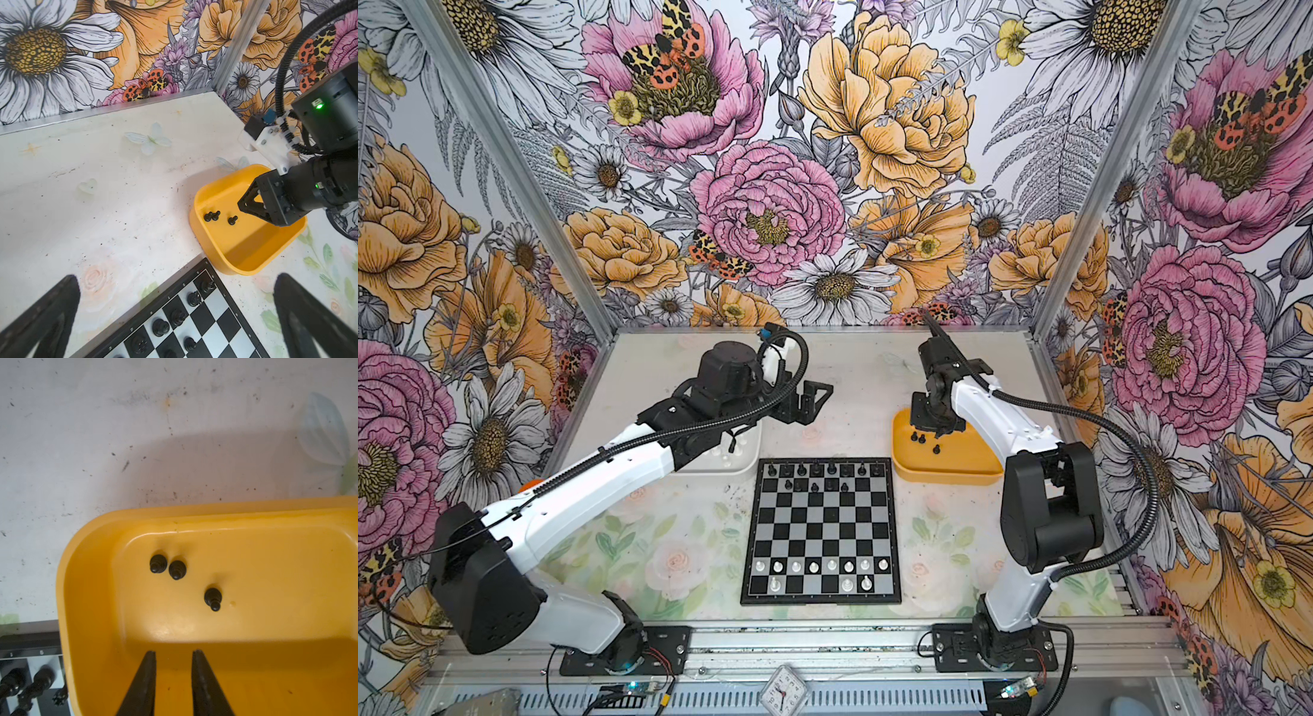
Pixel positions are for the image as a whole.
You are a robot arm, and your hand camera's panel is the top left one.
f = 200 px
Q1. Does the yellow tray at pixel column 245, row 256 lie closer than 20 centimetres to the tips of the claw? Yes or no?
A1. no

